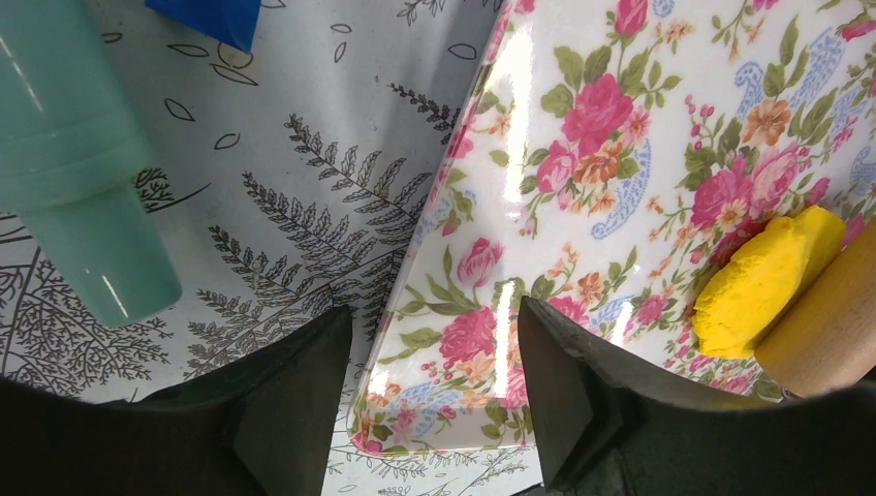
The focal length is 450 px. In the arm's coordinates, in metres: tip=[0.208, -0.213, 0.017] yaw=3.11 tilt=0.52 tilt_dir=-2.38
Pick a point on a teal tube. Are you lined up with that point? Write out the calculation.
Teal tube: at (74, 144)
Where the gripper would land: (424, 294)
Gap right in the picture: about -0.075 m
Gap up in the picture: about 0.068 m
Picture right, in the arm's axes = (cos(yaw), sin(yaw)) = (cos(3.11), sin(3.11)) = (-1.000, 0.032)
Picture up, in the arm's axes = (-sin(yaw), cos(yaw)) = (-0.032, -1.000)
Move = gap right * picture right + gap up * picture up = -0.075 * (-1.000, 0.032) + 0.068 * (-0.032, -1.000) = (0.073, -0.070) m
Target = tip + move = (0.208, -0.213) + (0.073, -0.070) = (0.281, -0.283) m
Length of the move = sqrt(0.073^2 + (-0.070)^2) = 0.101 m
Lined up (within 0.02 m)? 0.101 >= 0.02, so no
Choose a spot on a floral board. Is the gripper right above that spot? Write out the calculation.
Floral board: at (667, 118)
Where the gripper would land: (424, 294)
Gap right in the picture: about 0.091 m
Gap up in the picture: about 0.055 m
Picture right, in the arm's axes = (cos(yaw), sin(yaw)) = (cos(3.11), sin(3.11)) = (-1.000, 0.032)
Picture up, in the arm's axes = (-sin(yaw), cos(yaw)) = (-0.032, -1.000)
Move = gap right * picture right + gap up * picture up = 0.091 * (-1.000, 0.032) + 0.055 * (-0.032, -1.000) = (-0.093, -0.052) m
Target = tip + move = (0.208, -0.213) + (-0.093, -0.052) = (0.115, -0.265) m
Length of the move = sqrt((-0.093)^2 + (-0.052)^2) = 0.107 m
Lined up (within 0.02 m)? 0.107 >= 0.02, so no
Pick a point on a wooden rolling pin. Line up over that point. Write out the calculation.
Wooden rolling pin: at (816, 350)
Where the gripper would land: (424, 294)
Gap right in the picture: about 0.193 m
Gap up in the picture: about -0.059 m
Picture right, in the arm's axes = (cos(yaw), sin(yaw)) = (cos(3.11), sin(3.11)) = (-1.000, 0.032)
Picture up, in the arm's axes = (-sin(yaw), cos(yaw)) = (-0.032, -1.000)
Move = gap right * picture right + gap up * picture up = 0.193 * (-1.000, 0.032) + (-0.059) * (-0.032, -1.000) = (-0.191, 0.065) m
Target = tip + move = (0.208, -0.213) + (-0.191, 0.065) = (0.017, -0.148) m
Length of the move = sqrt((-0.191)^2 + 0.065^2) = 0.202 m
Lined up before the move (within 0.02 m)? 0.202 >= 0.02, so no
